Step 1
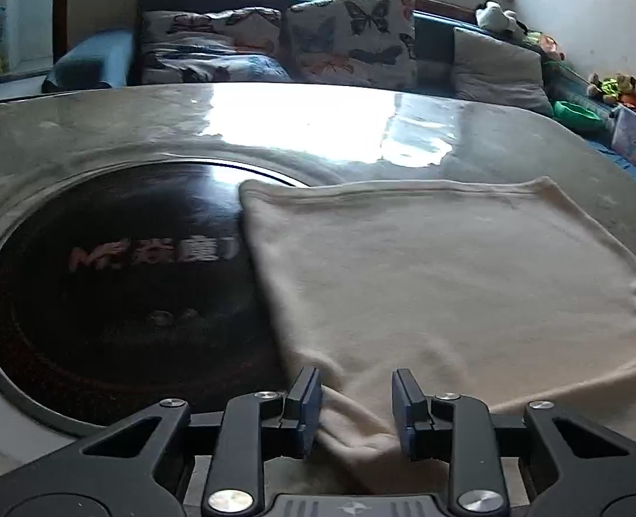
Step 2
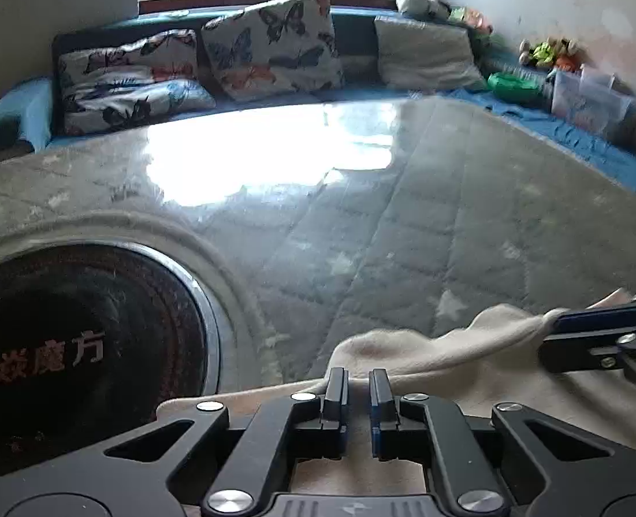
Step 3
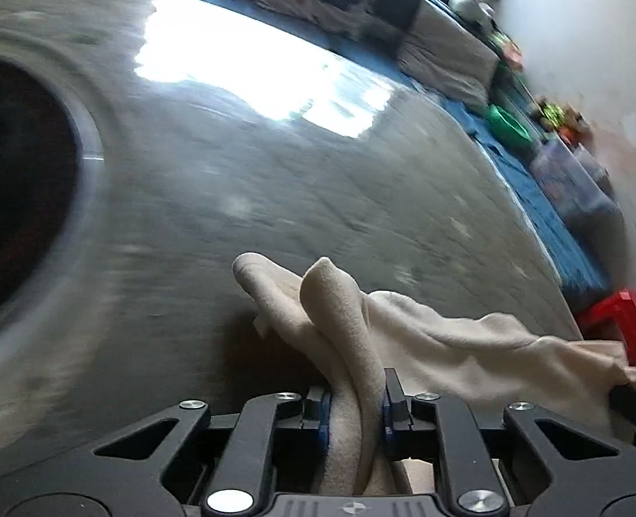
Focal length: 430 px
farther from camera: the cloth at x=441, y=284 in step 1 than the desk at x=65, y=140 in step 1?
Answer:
Nope
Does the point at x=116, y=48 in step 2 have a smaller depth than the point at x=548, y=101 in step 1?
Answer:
Yep
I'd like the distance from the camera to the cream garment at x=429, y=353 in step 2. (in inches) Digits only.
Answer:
7.4
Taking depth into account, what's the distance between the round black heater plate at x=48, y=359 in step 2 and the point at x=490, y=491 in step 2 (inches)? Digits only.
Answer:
9.0
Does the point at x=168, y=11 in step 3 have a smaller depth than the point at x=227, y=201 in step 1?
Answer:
Nope
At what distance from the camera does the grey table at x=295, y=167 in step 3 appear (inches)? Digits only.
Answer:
12.7
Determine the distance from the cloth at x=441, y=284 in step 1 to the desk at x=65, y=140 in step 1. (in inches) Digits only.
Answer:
13.6
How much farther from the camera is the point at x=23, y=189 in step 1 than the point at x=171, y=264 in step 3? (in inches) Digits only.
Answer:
2.1
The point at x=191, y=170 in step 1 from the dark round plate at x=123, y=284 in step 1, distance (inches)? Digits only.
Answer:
5.1
